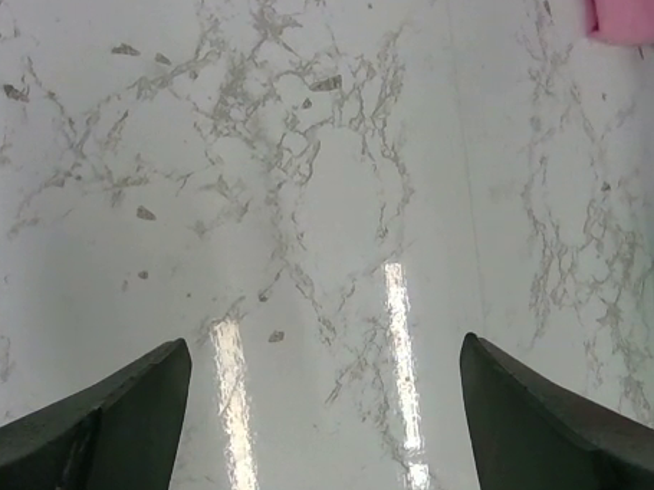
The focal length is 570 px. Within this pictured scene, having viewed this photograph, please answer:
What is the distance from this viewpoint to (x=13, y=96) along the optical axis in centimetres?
28.9

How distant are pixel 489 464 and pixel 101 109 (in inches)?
10.76

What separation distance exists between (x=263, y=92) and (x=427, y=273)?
165 millimetres

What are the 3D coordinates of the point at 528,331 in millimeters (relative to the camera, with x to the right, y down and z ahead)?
(158, 68, 439)

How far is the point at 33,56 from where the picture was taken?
295mm

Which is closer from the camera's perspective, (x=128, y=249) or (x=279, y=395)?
(x=128, y=249)

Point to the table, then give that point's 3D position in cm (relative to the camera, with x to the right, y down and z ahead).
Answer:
[321, 365], at (-0.4, 7.6, 35.1)

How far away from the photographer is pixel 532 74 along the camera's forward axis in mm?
472

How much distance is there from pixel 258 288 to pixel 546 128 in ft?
0.949

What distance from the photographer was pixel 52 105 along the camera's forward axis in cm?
29.7

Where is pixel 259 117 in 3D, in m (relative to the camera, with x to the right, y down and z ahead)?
(-0.042, -0.078, 0.352)

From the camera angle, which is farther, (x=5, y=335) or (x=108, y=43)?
(x=108, y=43)

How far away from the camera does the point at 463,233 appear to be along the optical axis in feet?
1.370

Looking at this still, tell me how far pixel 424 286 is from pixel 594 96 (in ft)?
0.849

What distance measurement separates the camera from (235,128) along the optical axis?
1.125ft

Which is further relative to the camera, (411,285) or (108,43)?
(411,285)

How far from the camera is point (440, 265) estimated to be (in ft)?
1.328

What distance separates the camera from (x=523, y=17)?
0.474 m
